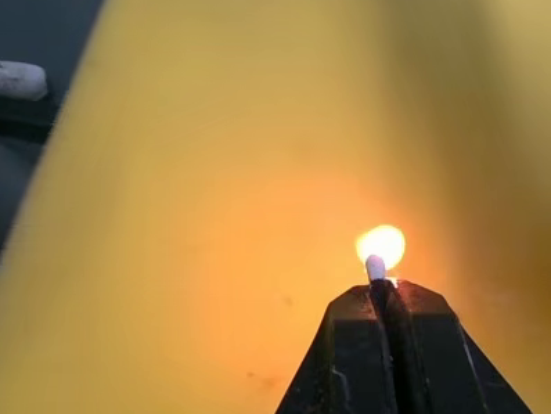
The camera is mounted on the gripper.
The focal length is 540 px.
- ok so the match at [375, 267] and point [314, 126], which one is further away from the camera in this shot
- Point [314, 126].
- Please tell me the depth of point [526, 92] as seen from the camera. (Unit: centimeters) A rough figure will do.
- 20 centimeters.
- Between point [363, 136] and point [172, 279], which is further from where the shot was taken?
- Point [363, 136].
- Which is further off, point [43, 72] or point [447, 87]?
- Point [43, 72].
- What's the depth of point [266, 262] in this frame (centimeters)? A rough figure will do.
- 15 centimeters.
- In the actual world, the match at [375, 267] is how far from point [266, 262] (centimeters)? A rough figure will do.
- 5 centimeters.
